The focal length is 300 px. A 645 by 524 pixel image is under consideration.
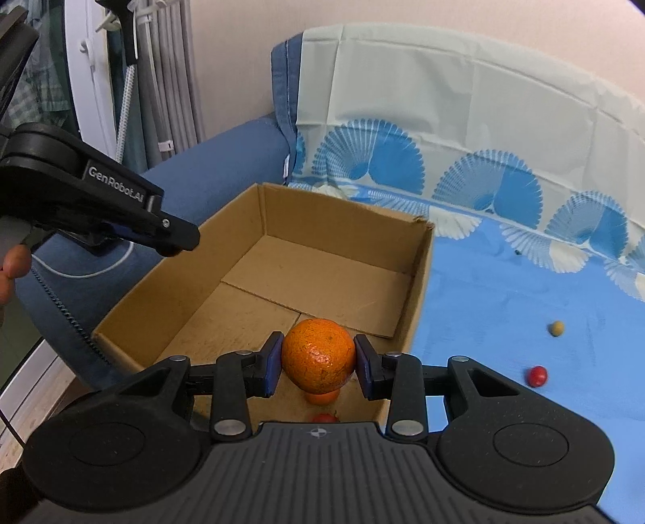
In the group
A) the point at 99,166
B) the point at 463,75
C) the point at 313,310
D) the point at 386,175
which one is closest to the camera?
the point at 99,166

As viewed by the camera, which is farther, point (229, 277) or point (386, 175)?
point (386, 175)

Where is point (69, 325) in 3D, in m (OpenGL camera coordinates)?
(-0.279, -0.062, -0.245)

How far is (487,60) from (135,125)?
3.032 feet

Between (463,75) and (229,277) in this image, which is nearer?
(229,277)

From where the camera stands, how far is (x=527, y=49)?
407 mm

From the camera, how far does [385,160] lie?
0.640m

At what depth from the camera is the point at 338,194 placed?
68.7cm

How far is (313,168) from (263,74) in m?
0.419

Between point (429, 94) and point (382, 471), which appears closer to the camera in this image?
point (382, 471)

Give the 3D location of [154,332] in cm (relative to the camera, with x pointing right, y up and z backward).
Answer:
(-20.1, -7.6, -32.3)

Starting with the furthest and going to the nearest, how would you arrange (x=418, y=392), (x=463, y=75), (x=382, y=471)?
(x=463, y=75)
(x=418, y=392)
(x=382, y=471)

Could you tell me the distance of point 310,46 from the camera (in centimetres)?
56.7

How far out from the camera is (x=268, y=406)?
0.982 ft

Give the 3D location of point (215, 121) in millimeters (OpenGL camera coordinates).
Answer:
(-381, 541, -960)

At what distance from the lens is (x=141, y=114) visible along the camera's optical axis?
0.685 meters

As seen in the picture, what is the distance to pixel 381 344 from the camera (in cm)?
35.9

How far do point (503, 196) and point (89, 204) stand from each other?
71.6 centimetres

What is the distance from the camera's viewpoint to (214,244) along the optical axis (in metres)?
0.405

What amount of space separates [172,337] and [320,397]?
210 mm

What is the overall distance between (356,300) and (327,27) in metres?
0.635

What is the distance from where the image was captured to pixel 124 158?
71.7 cm

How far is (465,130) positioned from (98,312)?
720 millimetres
